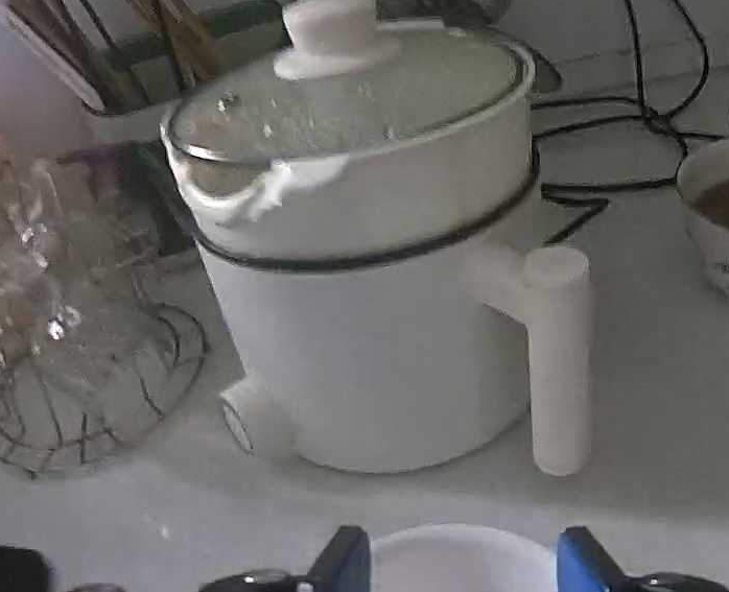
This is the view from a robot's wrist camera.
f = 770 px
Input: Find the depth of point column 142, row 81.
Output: 21.1 inches
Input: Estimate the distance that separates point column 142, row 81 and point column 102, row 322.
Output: 8.7 inches
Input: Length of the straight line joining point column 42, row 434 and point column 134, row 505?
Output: 4.2 inches
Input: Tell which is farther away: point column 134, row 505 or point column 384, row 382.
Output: Point column 134, row 505
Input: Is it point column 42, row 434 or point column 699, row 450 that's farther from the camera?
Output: Point column 42, row 434
